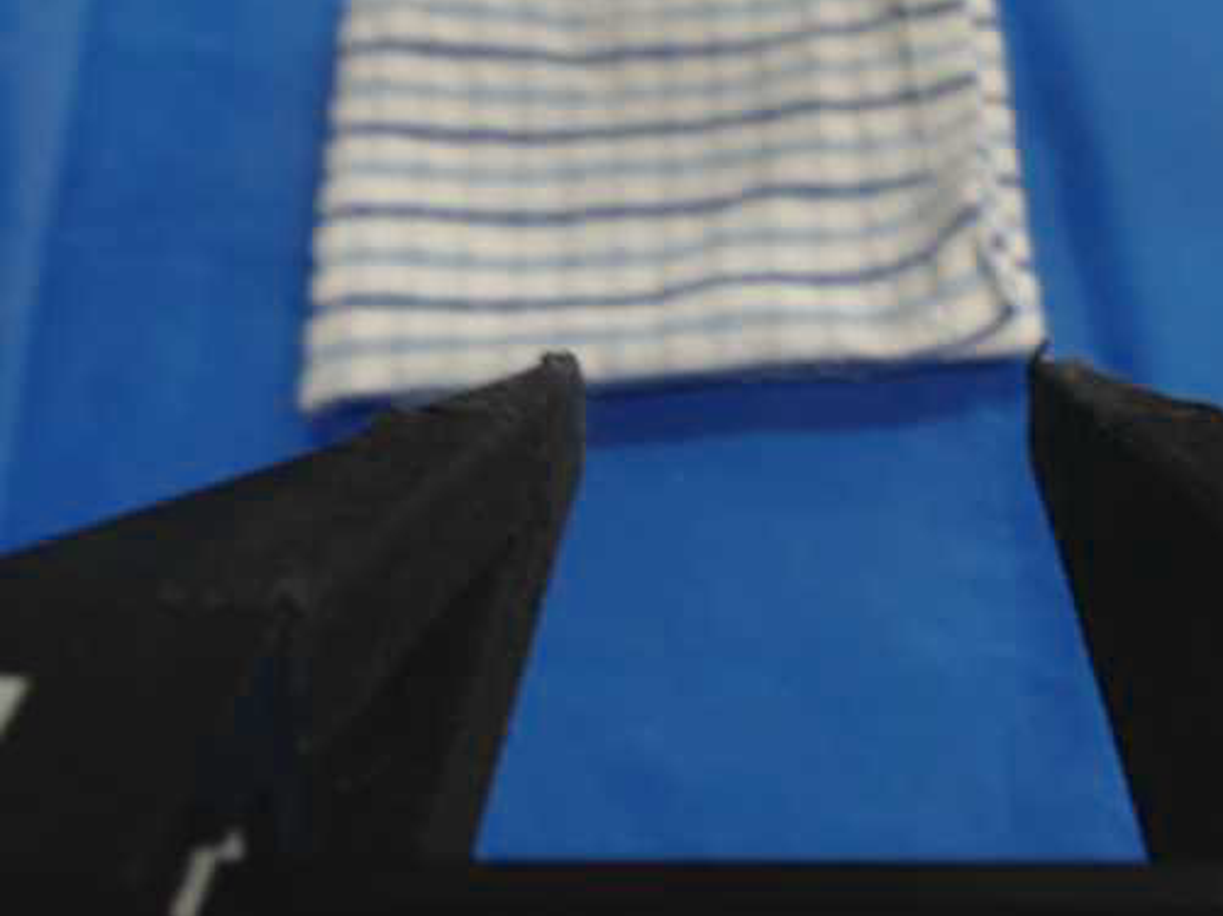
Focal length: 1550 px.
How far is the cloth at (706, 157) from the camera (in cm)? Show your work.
Physical size ≈ 18.3 cm
Edges: (324, 187), (1013, 133)
Size in pixels = √((1013 − 324)² + (187 − 133)²) = 691 px
Distance = focal length × physical size / size in pixels = 1550 × 18.3 / 691 = 41.0 cm
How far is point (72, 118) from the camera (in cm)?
45.2
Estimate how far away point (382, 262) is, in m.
0.397
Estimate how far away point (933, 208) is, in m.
0.393
